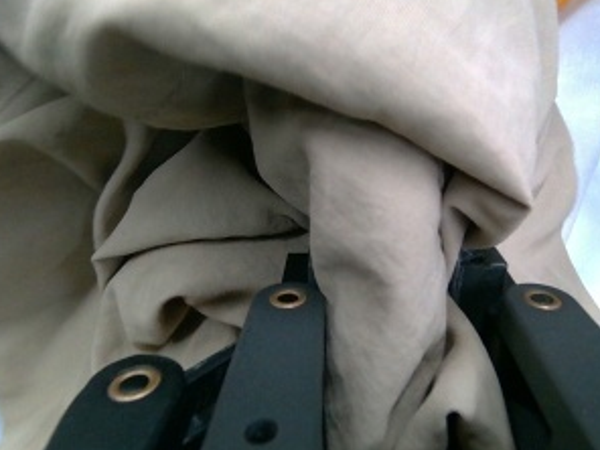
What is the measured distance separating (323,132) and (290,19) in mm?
18

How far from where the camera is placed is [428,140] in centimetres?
6.9

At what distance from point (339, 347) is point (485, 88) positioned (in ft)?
0.163

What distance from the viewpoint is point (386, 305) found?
0.069 m

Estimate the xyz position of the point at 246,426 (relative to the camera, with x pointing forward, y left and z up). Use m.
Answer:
(0.052, 0.006, -0.024)

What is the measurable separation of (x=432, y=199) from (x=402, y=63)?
22mm

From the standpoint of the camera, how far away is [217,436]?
51 mm

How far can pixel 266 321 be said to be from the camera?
0.236 ft

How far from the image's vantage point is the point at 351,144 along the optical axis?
2.78 inches

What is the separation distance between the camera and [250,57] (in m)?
0.069

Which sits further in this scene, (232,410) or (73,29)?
(73,29)

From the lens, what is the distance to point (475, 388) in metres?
0.067

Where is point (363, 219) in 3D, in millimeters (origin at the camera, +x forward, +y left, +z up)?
(69, -10, 1)

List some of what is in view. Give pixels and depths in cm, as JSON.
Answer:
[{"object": "beige cloth", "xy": [373, 234], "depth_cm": 6.8}]

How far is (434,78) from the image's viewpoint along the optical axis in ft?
0.219
